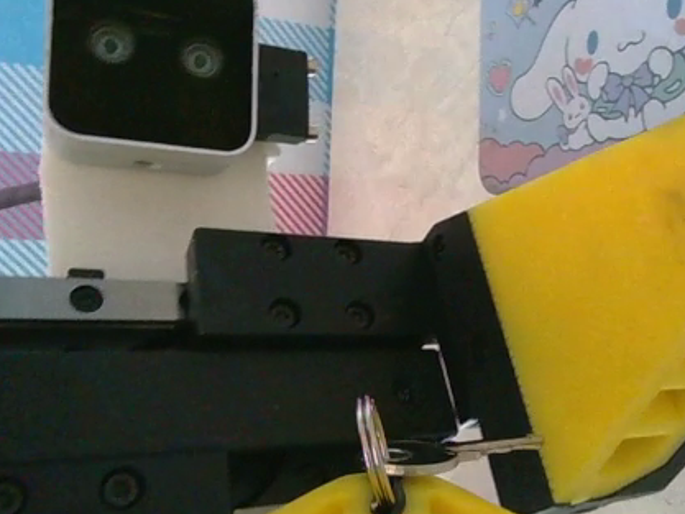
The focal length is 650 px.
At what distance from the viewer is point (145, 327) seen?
12.6 centimetres

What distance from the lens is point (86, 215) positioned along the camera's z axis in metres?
0.143

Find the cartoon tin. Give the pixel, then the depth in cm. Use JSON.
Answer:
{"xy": [664, 5], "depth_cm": 19.0}

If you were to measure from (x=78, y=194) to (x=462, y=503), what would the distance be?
0.107 metres

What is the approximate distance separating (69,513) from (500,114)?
8.94 inches

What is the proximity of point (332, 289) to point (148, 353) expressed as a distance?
3.8 centimetres

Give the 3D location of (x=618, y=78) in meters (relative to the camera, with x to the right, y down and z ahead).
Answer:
(0.091, -0.059, 0.207)

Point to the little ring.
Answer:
(372, 447)

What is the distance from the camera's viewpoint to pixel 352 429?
0.398 ft

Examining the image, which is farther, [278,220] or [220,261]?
[278,220]

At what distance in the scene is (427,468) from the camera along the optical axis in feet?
0.303

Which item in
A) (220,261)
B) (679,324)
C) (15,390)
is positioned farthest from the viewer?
(220,261)

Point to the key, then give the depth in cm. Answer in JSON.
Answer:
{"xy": [482, 447], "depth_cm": 10.8}

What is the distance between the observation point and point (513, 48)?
0.262 meters

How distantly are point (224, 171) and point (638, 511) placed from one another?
0.825 feet

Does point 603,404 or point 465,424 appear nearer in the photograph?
point 603,404

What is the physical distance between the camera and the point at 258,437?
0.114 m

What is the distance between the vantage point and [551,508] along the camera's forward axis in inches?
4.11

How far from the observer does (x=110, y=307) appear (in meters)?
0.123

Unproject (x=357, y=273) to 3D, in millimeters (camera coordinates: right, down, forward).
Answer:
(3, 3, 136)
